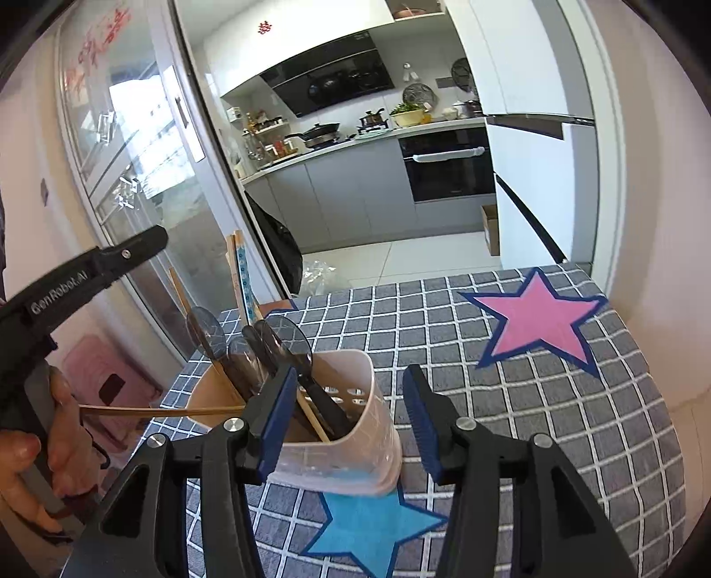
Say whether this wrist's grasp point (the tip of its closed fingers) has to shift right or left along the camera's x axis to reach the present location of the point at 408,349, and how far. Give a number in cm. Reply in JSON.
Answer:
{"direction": "right", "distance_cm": 7.8}

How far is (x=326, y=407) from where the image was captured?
20.3cm

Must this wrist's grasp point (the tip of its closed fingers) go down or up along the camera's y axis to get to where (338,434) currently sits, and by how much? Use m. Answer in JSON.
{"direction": "down", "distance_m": 0.066}

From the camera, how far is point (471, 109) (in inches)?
55.58

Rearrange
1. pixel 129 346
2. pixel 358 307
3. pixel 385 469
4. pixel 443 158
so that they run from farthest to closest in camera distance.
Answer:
pixel 443 158
pixel 129 346
pixel 358 307
pixel 385 469

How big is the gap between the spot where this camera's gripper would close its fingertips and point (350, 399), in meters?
0.111

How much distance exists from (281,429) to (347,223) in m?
1.975

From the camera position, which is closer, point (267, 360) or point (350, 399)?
point (267, 360)

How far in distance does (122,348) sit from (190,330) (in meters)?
1.287

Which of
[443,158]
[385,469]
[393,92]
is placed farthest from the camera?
[393,92]

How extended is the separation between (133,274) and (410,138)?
5.380 feet

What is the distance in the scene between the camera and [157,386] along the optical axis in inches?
45.52

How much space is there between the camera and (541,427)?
199mm

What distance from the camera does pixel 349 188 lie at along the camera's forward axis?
1781 mm

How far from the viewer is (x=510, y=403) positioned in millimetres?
235

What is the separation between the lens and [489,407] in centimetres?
24.2

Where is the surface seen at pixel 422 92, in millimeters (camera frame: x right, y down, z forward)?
(570, -1621, 1572)

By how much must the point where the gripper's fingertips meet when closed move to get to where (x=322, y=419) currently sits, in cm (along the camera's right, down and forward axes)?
(-2.1, 5.5, 7.3)

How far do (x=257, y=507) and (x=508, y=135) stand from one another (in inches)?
41.83

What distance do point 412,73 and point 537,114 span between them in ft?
5.847

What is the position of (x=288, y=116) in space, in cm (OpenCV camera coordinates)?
(-52.5, -164.9, 195.0)

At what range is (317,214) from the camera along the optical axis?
6.480 feet

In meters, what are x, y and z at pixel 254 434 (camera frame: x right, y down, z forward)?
(-0.027, 0.038, 0.070)

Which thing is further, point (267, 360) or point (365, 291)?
point (365, 291)

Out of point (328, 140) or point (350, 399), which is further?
point (328, 140)

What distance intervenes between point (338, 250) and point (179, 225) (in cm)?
158.8

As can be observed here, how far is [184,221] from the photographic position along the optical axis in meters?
0.563
